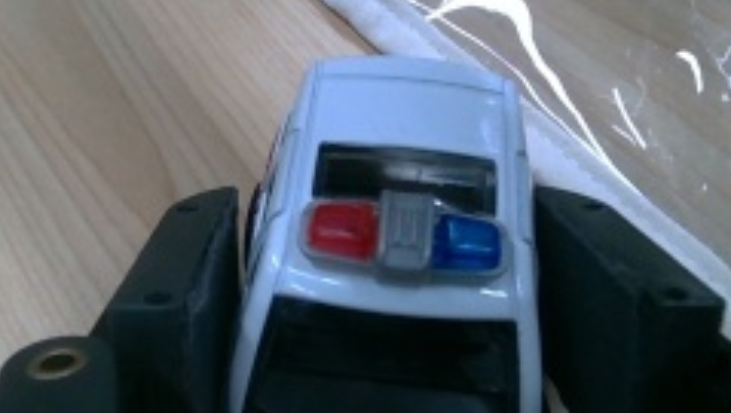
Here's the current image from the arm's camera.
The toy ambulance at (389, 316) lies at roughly 7.7 cm from the camera.
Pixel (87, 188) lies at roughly 12.0 cm from the camera.
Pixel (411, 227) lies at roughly 7.8 cm from the camera.
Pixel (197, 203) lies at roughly 9.2 cm from the camera.
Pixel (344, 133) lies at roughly 8.8 cm from the camera.
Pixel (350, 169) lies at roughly 8.5 cm from the camera.
